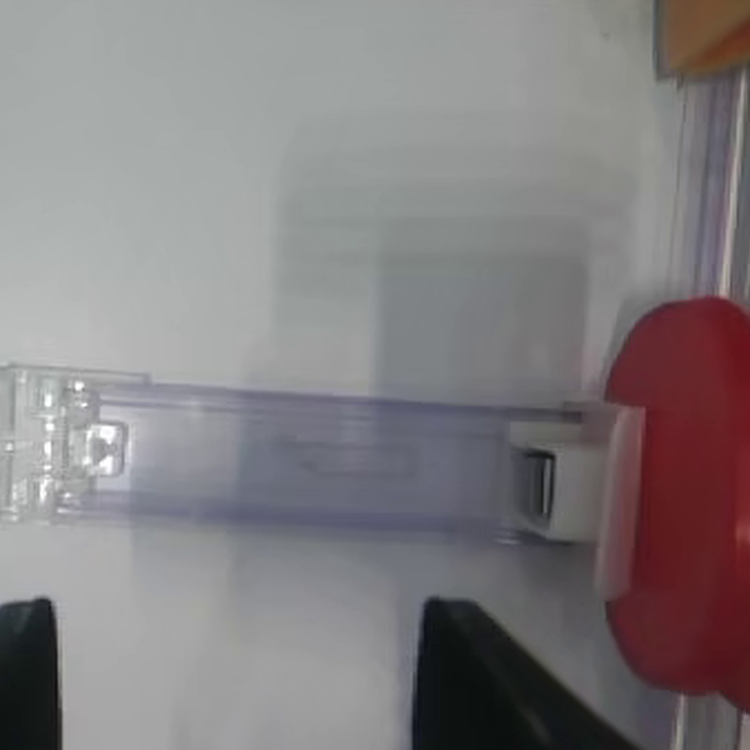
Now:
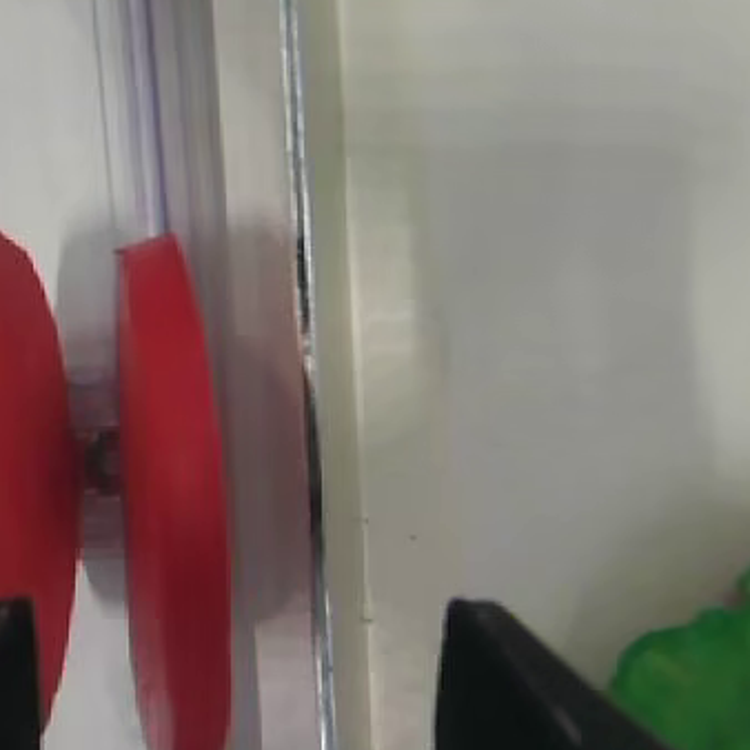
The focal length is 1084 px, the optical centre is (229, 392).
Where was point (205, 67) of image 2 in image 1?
out of view
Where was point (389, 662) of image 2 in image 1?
out of view
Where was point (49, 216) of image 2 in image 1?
[620, 282]
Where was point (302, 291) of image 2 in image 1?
out of view
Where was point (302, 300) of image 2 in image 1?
out of view
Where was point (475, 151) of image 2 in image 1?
out of view
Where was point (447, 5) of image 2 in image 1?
out of view
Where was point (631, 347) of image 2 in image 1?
out of view
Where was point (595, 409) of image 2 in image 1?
out of view
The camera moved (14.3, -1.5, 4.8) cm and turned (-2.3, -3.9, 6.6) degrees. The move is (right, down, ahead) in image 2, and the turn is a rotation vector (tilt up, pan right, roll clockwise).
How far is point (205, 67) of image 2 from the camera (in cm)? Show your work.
Match in image 1: out of view, so can't triangulate
Depth by eye: about 20.3 cm
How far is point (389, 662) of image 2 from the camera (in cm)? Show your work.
Match in image 1: out of view, so can't triangulate
Depth by eye: about 21.4 cm
